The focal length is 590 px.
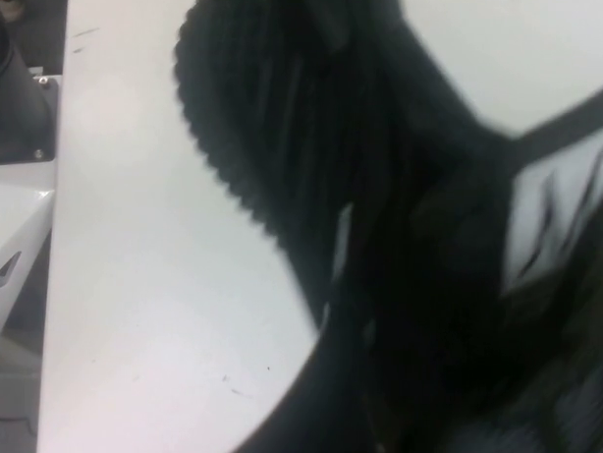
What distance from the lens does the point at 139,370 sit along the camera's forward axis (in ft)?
1.37

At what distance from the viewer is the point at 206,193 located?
48.2 centimetres

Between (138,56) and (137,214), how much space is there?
0.17 metres

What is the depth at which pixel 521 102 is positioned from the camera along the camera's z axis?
0.53 m

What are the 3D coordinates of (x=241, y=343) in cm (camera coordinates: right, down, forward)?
(-4.4, 8.5, 42.8)

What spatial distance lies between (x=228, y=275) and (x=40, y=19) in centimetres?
183.7

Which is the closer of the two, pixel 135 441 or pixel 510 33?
pixel 135 441

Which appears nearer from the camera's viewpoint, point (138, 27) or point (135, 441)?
point (135, 441)

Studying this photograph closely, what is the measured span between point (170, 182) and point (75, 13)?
217mm

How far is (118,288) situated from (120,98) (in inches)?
7.05

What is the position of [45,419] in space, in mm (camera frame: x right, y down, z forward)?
(-174, 131, 404)

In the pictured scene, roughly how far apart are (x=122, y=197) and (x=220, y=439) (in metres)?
0.21

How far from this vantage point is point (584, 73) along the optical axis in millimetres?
540

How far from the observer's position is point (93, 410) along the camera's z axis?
406mm

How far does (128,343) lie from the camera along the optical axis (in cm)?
42.7

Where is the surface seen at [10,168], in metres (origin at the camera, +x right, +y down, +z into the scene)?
(-0.237, -0.047, 0.483)

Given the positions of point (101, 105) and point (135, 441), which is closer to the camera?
point (135, 441)

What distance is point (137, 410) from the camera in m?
0.41

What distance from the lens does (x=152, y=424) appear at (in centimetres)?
40.2

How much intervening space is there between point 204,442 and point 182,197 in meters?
0.19

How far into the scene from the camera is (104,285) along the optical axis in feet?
1.47
